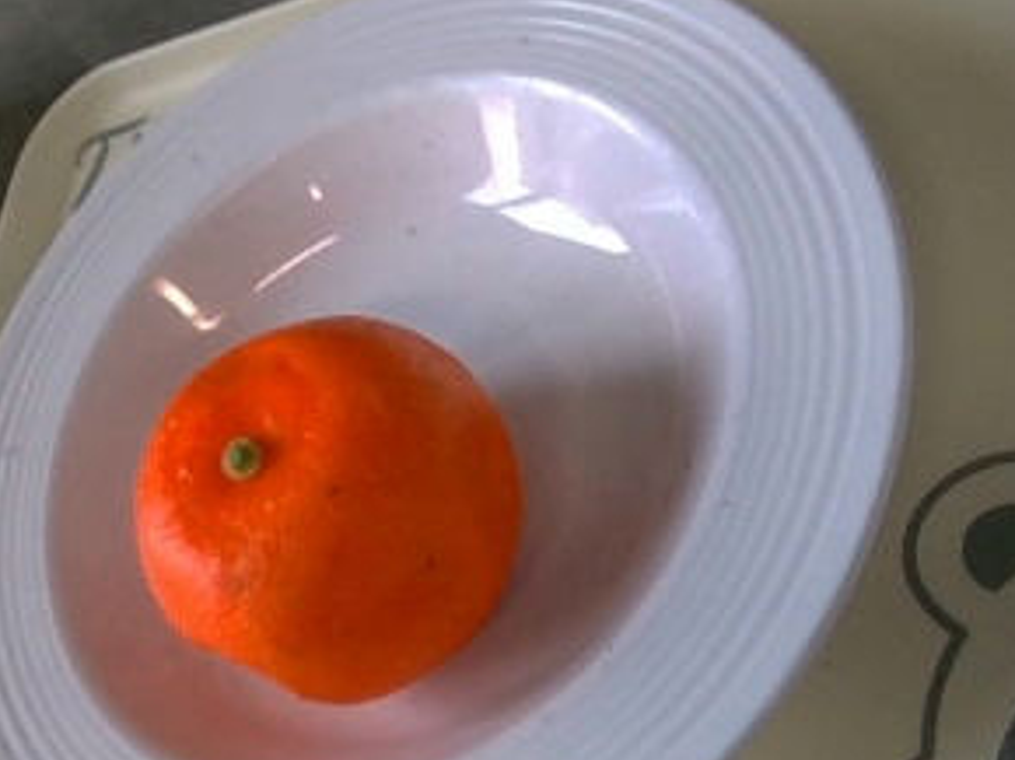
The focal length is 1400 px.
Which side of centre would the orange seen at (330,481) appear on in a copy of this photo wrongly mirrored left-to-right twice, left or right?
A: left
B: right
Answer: A
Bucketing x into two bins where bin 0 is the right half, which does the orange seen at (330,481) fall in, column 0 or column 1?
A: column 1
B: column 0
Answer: A
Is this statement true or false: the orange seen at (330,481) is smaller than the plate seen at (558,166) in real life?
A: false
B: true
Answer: B
